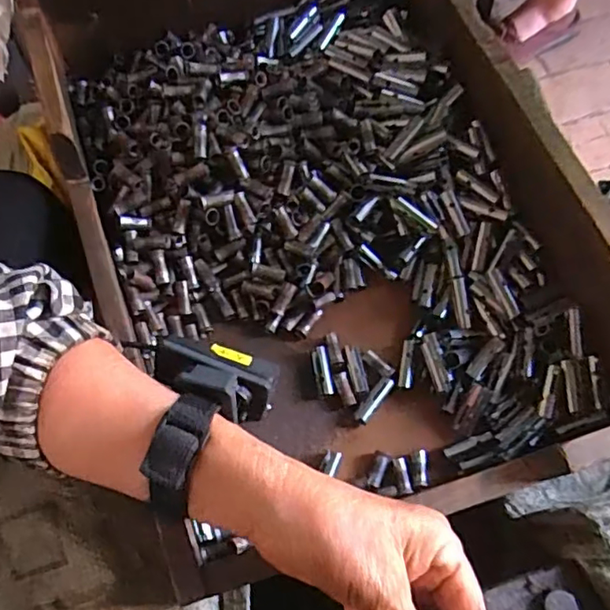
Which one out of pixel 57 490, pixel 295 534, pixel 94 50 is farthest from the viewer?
pixel 94 50

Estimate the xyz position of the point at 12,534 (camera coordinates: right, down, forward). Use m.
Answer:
(-0.197, 0.154, 0.368)

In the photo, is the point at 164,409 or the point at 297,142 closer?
the point at 164,409

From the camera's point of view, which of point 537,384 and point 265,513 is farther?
point 537,384

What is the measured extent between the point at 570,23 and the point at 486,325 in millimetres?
1028

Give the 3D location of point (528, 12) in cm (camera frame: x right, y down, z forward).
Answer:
(42.6, -56.1, 121.3)

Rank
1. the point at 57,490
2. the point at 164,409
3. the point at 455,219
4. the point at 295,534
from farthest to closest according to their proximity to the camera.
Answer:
the point at 455,219 → the point at 57,490 → the point at 164,409 → the point at 295,534

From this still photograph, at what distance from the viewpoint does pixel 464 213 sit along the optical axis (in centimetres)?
45.9

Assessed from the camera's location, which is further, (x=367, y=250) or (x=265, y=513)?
(x=367, y=250)

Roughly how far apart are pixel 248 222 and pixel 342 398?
14.6 cm

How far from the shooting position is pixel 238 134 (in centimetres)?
43.0

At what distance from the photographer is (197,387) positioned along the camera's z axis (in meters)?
0.31

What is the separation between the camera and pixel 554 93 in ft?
3.94

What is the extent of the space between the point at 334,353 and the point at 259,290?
0.07 metres

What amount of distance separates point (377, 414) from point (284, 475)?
150 mm

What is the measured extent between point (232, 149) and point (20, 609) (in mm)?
346

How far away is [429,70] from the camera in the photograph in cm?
48.3

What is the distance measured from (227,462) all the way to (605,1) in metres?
1.49

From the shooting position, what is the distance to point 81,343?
0.31 m

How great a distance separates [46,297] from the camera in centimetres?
30.4

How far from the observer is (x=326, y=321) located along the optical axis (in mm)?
449

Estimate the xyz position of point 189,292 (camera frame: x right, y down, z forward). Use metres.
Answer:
(-0.088, -0.009, 0.436)

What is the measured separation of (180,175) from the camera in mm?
428
